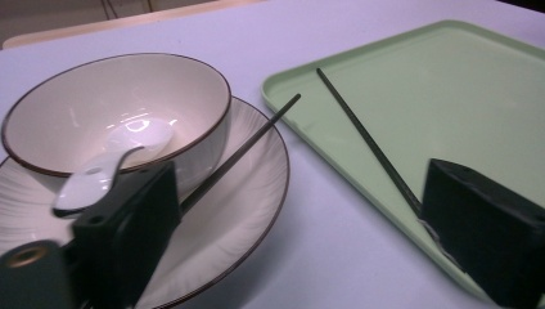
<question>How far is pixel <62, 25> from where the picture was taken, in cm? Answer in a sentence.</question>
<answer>The camera is 121.2 centimetres from pixel <62, 25>.</answer>
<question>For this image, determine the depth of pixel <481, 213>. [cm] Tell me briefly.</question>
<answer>Somewhere near 7.0 centimetres.</answer>
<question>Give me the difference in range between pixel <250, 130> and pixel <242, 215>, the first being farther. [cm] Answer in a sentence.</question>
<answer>It's 4.3 centimetres deeper.</answer>
